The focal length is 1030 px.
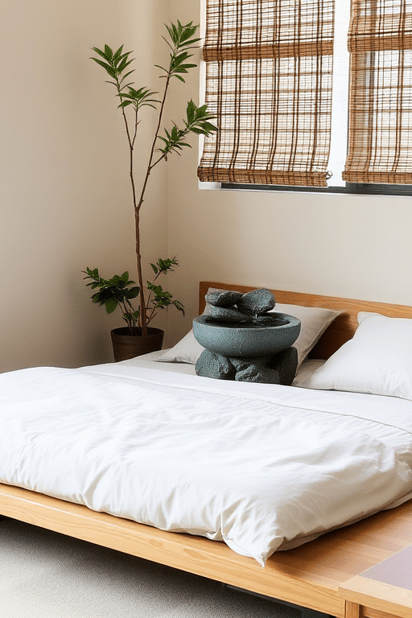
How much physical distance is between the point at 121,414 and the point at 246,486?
0.73m

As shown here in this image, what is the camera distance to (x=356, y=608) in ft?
7.49

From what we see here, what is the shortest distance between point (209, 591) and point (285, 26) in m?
2.54

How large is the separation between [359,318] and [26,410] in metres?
1.60

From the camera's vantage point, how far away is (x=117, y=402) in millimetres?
3314

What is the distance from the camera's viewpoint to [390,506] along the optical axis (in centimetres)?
290

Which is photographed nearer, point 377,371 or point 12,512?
point 12,512

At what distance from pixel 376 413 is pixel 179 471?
0.98m

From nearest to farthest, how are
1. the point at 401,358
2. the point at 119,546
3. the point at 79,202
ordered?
the point at 119,546, the point at 401,358, the point at 79,202

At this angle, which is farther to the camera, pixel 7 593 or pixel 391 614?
pixel 7 593

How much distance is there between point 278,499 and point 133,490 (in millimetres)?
405

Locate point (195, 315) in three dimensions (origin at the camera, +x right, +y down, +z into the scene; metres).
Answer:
(-0.05, 0.03, 4.92)

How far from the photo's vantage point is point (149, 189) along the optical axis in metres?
4.83

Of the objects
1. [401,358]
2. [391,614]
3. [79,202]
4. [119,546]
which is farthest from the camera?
[79,202]

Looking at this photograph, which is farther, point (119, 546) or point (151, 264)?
point (151, 264)

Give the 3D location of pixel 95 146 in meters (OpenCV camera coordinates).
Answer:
(-0.49, -0.72, 4.53)

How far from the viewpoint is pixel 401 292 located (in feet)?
14.0

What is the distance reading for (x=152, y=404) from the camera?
3.31m

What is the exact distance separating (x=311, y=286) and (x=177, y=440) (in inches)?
68.2

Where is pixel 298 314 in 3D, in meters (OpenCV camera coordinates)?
(0.38, 0.02, 4.29)

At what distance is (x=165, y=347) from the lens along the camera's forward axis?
4921mm

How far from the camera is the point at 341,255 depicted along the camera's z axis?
4399 mm

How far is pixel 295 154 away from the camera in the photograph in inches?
176
